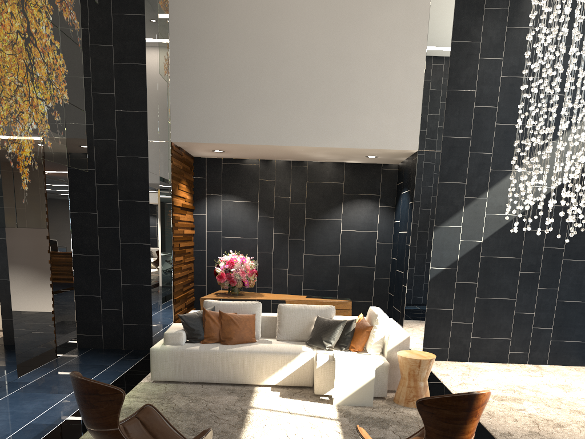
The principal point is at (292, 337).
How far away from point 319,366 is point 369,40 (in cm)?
416

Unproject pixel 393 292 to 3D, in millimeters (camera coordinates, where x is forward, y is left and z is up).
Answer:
(7610, -1566, 703)

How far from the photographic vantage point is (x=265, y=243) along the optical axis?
26.0 ft

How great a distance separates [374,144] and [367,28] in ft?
4.49

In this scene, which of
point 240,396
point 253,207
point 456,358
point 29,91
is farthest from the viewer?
point 253,207

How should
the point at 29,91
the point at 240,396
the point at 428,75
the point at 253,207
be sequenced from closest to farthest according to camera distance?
the point at 29,91, the point at 240,396, the point at 428,75, the point at 253,207

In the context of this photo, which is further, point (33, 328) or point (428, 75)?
point (33, 328)

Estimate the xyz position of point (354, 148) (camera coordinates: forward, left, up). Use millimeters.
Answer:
(6430, -809, 2466)

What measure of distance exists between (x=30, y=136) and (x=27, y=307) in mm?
6700

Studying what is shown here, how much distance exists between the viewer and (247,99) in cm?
628

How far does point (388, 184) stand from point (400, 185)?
13.9 inches

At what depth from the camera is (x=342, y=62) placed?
617 cm

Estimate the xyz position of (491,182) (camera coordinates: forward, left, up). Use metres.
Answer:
(6.44, -2.60, 2.03)

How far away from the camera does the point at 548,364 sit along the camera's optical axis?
6.94 meters

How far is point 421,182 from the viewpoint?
646 centimetres

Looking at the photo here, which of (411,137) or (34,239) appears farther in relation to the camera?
(34,239)

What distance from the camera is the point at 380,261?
7953 millimetres

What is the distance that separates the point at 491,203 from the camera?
21.3 ft

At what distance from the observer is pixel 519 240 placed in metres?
6.59

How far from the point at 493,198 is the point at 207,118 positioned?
3880mm

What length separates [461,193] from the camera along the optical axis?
6.48 m

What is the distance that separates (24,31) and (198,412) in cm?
338

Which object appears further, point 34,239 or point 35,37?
point 34,239
